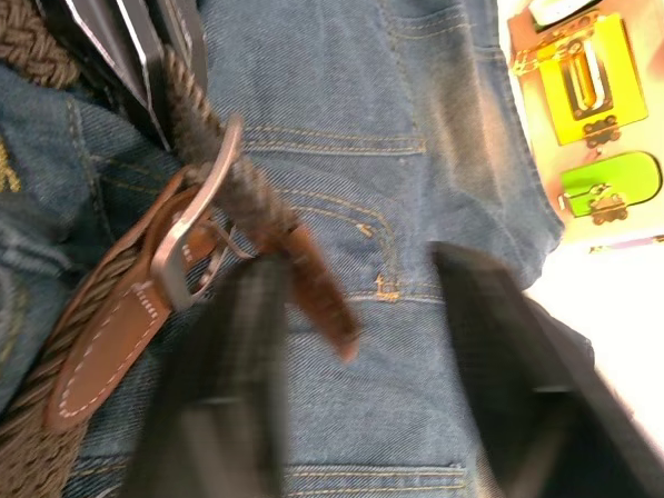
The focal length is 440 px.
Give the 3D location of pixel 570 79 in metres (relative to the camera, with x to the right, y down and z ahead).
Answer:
(0.244, -0.174, 0.444)

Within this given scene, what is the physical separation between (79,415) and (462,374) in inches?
2.94

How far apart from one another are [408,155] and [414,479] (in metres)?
0.163

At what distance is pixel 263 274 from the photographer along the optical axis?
7.9 centimetres

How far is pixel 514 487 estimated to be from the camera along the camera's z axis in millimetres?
67

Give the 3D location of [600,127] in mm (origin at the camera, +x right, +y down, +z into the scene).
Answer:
(267, -122, 433)

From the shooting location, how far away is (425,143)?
268mm

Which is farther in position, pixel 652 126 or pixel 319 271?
pixel 652 126

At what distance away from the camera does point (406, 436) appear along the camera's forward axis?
0.612 ft

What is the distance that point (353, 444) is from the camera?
169 mm

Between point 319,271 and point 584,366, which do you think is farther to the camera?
point 319,271

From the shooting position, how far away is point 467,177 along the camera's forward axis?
296mm

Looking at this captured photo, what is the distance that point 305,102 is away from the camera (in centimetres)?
18.9

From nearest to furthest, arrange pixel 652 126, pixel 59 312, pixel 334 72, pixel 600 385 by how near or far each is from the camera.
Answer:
pixel 600 385 < pixel 59 312 < pixel 334 72 < pixel 652 126

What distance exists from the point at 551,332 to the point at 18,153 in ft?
0.385

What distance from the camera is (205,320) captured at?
0.069 m

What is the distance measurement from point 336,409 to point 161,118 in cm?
12.0

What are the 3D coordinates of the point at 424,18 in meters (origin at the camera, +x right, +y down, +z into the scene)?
(0.063, -0.157, 0.292)

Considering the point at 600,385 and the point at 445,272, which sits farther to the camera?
the point at 445,272

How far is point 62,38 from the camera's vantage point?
97 mm

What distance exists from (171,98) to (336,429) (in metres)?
0.128

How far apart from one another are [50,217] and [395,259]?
139 mm

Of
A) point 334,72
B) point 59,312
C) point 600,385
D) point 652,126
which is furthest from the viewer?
point 652,126
